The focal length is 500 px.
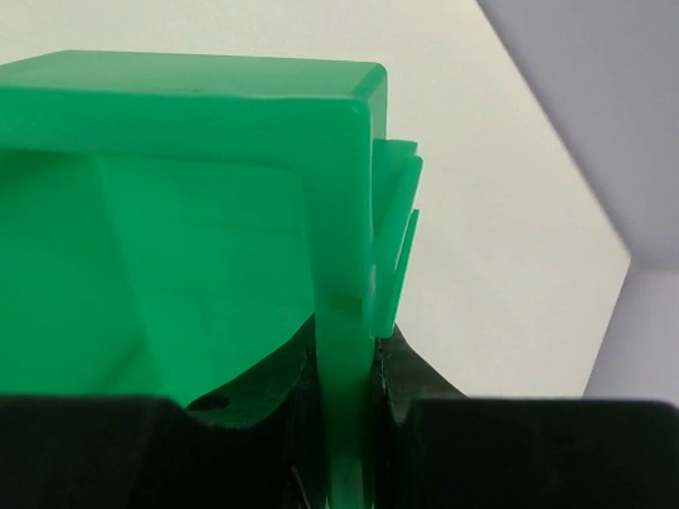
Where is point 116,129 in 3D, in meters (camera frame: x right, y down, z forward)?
(-0.035, -0.020, 0.080)

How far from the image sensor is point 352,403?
75 millimetres

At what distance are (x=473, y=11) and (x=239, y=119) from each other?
0.427 m

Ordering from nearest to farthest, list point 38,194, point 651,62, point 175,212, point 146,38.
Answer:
1. point 38,194
2. point 175,212
3. point 146,38
4. point 651,62

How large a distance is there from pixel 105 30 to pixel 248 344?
187 millimetres

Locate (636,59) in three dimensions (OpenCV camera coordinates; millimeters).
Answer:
(257, -169, 408)

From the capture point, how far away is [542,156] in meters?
0.497

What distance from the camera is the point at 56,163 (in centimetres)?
15.6

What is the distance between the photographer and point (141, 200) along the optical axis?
188 mm

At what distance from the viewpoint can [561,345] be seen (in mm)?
530

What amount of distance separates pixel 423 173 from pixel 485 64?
13.1 centimetres

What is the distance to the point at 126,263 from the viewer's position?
201 mm

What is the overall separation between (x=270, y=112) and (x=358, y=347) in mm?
44

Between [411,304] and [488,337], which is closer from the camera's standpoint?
[411,304]

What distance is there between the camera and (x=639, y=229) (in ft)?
1.926

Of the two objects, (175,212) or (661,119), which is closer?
(175,212)

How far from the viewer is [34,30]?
0.250m

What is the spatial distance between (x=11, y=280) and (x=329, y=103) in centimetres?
12.9

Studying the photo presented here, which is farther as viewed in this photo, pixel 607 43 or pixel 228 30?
pixel 607 43

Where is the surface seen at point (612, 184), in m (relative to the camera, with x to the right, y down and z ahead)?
(0.315, -0.081, 0.548)

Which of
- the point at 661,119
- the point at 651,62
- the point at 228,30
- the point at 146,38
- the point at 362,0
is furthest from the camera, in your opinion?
the point at 661,119

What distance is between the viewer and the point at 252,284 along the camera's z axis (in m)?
0.199

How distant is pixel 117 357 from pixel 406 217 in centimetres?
14.5
